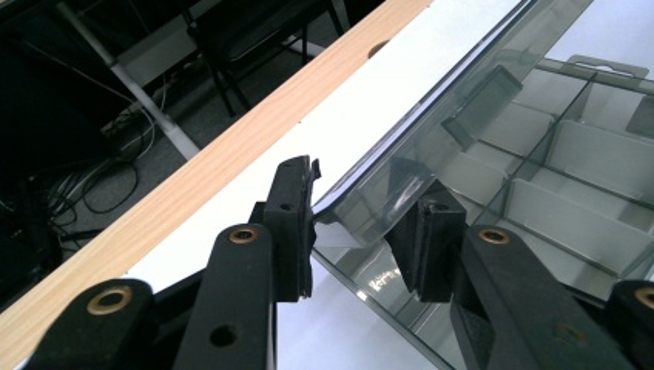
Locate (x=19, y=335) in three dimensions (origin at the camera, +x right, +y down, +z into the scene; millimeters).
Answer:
(-274, 134, 297)

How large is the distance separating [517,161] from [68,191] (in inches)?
72.46

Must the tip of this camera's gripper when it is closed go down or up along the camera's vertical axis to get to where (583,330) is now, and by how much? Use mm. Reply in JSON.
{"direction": "down", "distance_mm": 19}

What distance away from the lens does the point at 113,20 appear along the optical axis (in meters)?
1.471

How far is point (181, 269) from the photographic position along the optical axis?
261 mm

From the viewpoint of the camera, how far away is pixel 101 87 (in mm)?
1470

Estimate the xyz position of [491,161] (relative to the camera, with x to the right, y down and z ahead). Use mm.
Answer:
(115, -17, 234)

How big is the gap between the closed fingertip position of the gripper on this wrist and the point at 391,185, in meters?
0.026

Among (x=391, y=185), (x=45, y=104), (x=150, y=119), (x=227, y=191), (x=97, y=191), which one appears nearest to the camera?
(x=391, y=185)

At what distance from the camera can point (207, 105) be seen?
162.6 centimetres

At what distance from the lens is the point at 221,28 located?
105.7 cm

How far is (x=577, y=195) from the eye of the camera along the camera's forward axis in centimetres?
20.1

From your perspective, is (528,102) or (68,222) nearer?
(528,102)

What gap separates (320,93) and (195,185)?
0.169 metres

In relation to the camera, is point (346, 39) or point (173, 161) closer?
point (346, 39)

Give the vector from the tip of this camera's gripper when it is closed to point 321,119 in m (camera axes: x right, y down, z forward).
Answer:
(-0.015, -0.064, 0.204)

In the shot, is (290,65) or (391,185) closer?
(391,185)

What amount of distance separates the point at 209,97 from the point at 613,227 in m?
1.736

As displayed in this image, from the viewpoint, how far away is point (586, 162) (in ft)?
0.637

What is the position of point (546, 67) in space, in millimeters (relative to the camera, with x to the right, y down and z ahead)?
(148, -79, 223)

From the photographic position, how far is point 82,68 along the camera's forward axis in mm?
1367

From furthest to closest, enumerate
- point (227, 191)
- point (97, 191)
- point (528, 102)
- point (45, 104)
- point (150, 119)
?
point (150, 119)
point (97, 191)
point (45, 104)
point (227, 191)
point (528, 102)

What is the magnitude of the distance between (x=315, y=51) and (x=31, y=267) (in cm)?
142.0

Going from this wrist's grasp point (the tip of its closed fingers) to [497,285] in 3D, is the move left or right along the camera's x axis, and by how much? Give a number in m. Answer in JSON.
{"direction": "right", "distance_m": 0.019}

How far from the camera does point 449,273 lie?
0.259ft

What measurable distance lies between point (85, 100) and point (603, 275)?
1.843 metres

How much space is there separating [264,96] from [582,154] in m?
1.470
